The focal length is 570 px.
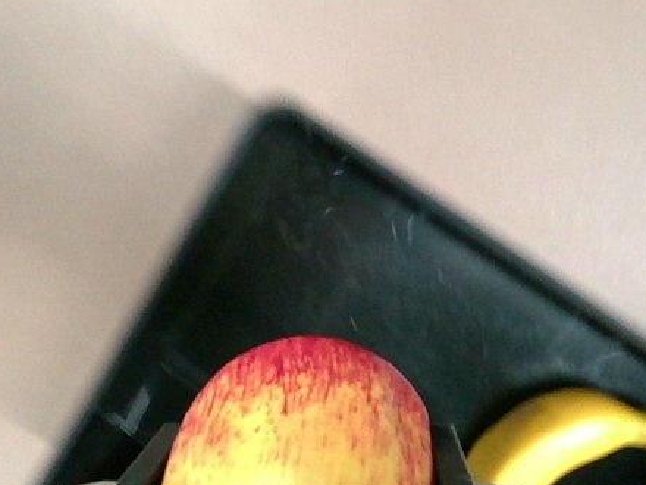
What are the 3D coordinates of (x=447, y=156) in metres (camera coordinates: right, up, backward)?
(0.068, 0.047, -0.312)

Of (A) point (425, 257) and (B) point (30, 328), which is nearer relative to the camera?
(A) point (425, 257)

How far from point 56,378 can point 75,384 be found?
0.041ft

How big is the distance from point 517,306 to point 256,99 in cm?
18.8

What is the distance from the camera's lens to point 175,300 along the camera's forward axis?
33.8 centimetres

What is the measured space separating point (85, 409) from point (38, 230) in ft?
0.377

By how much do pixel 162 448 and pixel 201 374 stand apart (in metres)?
0.210

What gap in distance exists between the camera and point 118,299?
34.3cm

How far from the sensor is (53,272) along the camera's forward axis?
0.343 meters

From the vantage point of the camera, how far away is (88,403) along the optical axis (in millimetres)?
357

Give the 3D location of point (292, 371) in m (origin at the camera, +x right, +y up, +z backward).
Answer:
(-0.007, -0.031, -0.136)

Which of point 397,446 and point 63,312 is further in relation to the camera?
point 63,312

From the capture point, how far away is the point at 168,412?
13.85 inches

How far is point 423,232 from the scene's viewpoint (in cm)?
31.9

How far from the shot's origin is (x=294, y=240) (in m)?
0.325

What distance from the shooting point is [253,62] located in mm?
312

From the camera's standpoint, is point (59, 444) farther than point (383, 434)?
Yes

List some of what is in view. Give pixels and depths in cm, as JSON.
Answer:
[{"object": "apple", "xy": [295, 459], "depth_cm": 11.6}, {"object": "box floor", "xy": [310, 249], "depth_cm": 32.5}]
